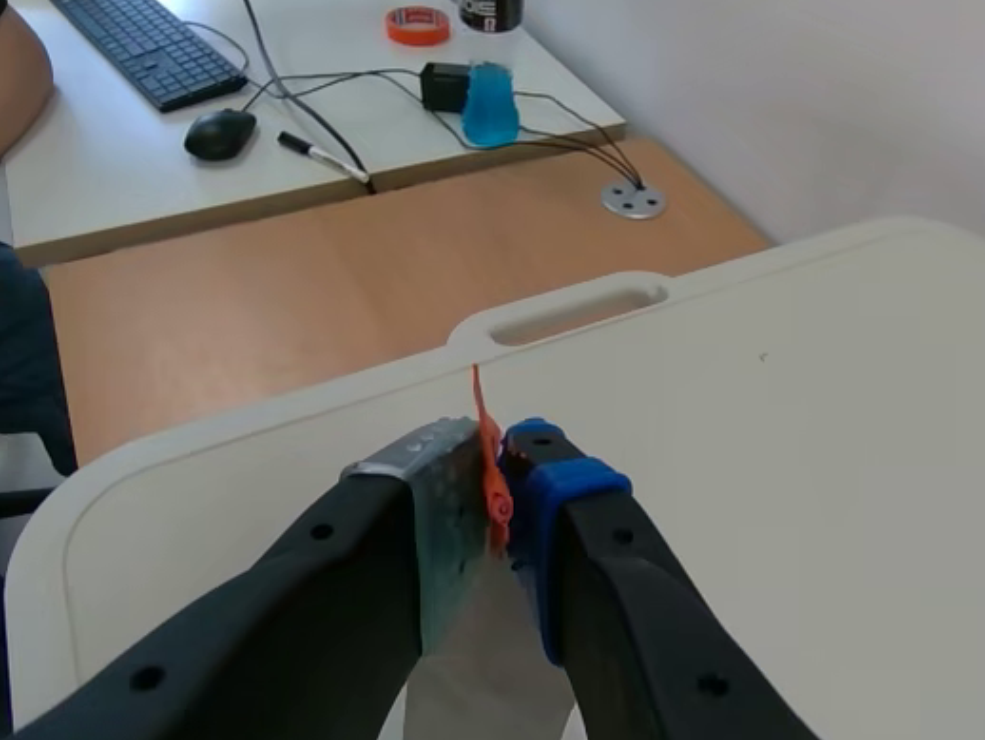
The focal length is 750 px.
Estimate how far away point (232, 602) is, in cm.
7.4
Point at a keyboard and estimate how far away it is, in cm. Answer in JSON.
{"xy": [139, 37], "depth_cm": 96.3}
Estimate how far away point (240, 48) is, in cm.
98.8
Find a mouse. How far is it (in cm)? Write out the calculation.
Location: (219, 134)
Edges: (185, 136), (251, 136)
Span in the image = 251 - 185 = 66 px
True span ≈ 6.9 cm
Distance = focal length · true span / span in the image = 750 · 6.9 / 66 = 78.4 cm
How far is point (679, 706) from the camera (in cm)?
6.3
